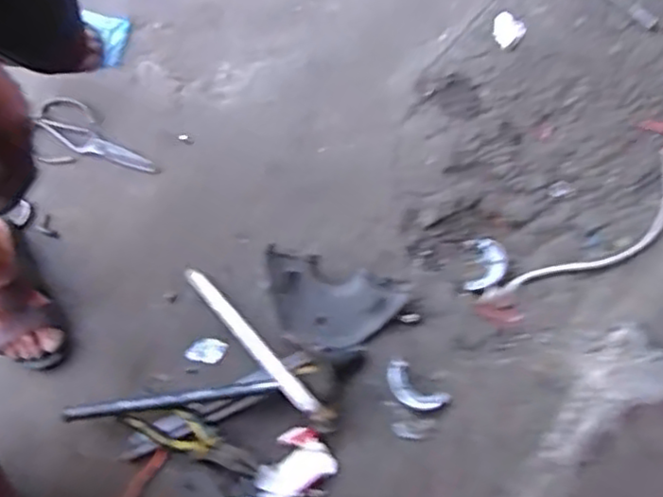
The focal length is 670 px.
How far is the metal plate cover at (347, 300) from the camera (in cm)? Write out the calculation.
Opposite edges: (264, 259), (409, 304)
True span ≈ 21.2 cm
Span in pixels = √((409 − 264)² + (304 − 259)²) = 152 px
Distance = focal length × true span / span in pixels = 670 × 21.2 / 152 = 93.4 cm
